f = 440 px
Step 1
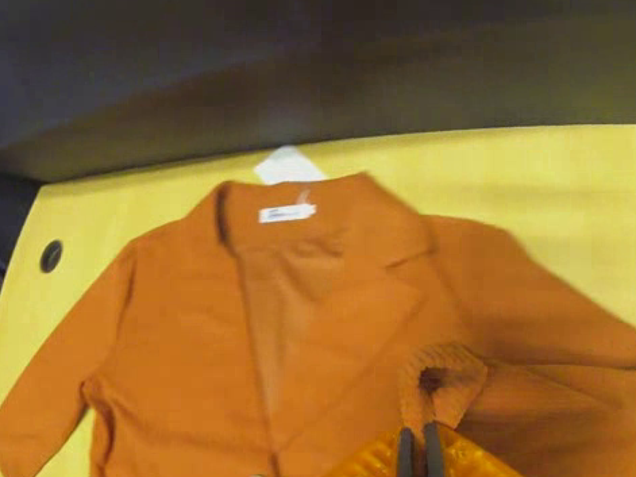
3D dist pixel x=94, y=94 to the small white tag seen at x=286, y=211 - 23.6 cm.
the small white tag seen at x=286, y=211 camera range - 43.5 cm.
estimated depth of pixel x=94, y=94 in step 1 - 34.8 cm.
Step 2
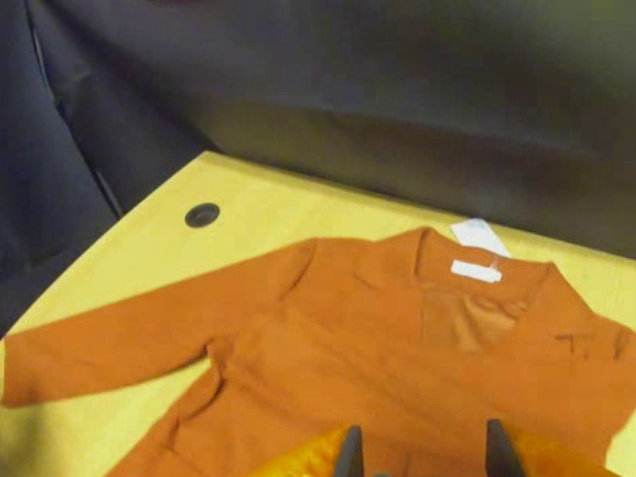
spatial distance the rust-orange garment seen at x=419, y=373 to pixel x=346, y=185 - 35.9 cm.
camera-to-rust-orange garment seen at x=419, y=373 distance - 37.8 cm.
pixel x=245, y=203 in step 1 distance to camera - 45.8 cm.
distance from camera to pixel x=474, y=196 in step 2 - 49.2 cm.
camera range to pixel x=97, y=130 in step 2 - 76.7 cm.
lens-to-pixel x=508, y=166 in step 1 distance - 38.2 cm.
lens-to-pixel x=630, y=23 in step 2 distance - 22.0 cm.
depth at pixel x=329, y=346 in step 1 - 34.2 cm.
